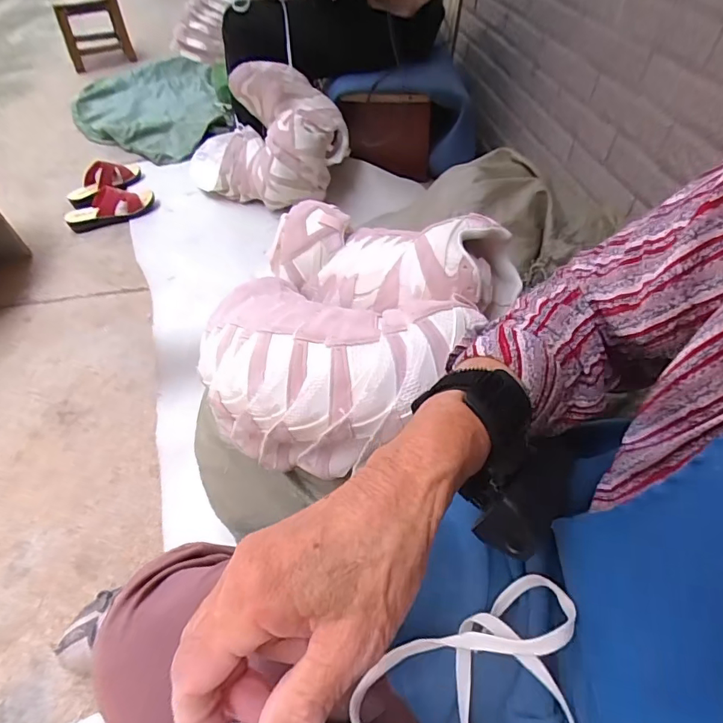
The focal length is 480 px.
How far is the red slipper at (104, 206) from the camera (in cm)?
133.1
